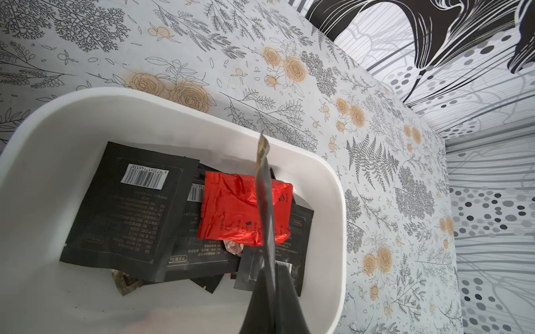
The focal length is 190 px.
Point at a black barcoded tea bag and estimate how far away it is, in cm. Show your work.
Pixel: (121, 237)
Edge pixels: (84, 197), (178, 225)
Size in the image = sqrt((178 - 84)^2 + (225 - 197)^2) = 98 px
Physical size ≈ 7.7 cm
Distance from the camera = focal length * physical size / size in the image = 190 * 7.7 / 98 = 14.9 cm
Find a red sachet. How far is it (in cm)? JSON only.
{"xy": [229, 211], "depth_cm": 16.2}
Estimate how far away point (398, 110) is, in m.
0.43
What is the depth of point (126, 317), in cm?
14.7
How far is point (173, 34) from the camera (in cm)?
21.2
